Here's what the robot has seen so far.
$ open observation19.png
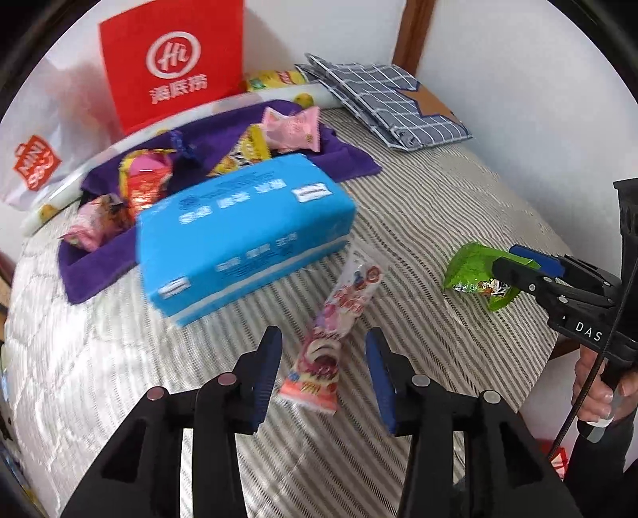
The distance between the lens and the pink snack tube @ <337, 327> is 15.4 cm.
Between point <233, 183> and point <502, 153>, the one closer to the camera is point <233, 183>.
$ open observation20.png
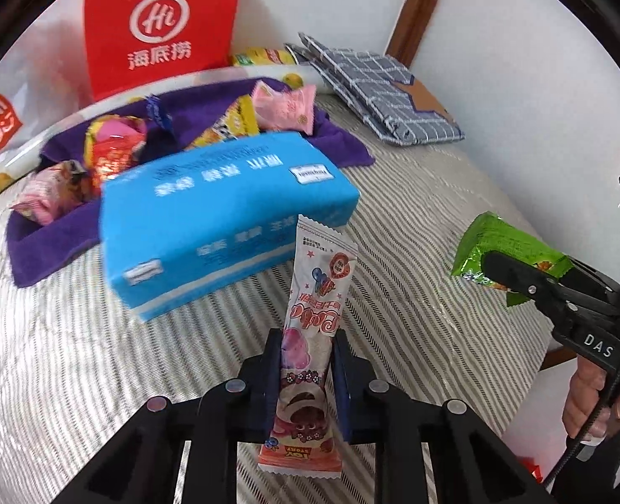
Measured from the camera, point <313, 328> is 10.6 cm away.
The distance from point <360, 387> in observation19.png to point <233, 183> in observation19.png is 17.4 cm.
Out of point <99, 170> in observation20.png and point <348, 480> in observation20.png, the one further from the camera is point <99, 170> in observation20.png.
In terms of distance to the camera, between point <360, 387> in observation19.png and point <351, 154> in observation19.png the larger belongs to point <351, 154> in observation19.png.
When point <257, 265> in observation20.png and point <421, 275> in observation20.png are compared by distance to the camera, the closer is point <257, 265> in observation20.png.
